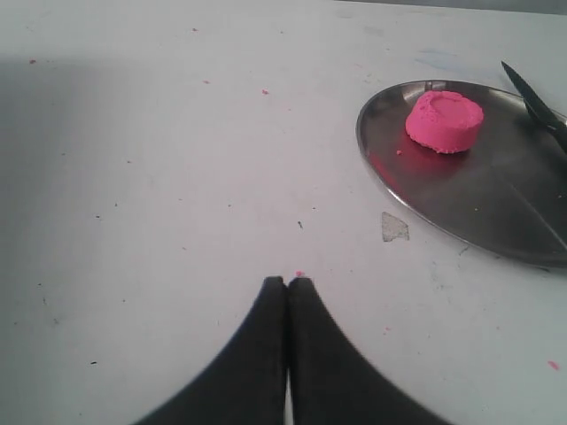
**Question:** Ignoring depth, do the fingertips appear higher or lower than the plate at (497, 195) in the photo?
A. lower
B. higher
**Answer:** A. lower

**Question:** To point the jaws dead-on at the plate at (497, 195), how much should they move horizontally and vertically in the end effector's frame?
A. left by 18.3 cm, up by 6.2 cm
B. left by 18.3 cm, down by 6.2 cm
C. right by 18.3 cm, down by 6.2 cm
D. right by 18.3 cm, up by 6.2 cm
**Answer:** C. right by 18.3 cm, down by 6.2 cm

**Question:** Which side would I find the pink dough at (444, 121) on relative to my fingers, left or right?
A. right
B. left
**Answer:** A. right

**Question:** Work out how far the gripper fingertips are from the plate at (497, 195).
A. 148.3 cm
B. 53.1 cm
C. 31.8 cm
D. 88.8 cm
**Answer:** C. 31.8 cm

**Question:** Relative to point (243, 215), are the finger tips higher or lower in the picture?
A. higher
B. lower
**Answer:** B. lower

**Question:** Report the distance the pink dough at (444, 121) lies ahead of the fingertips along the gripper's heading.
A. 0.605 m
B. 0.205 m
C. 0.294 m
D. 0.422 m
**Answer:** C. 0.294 m

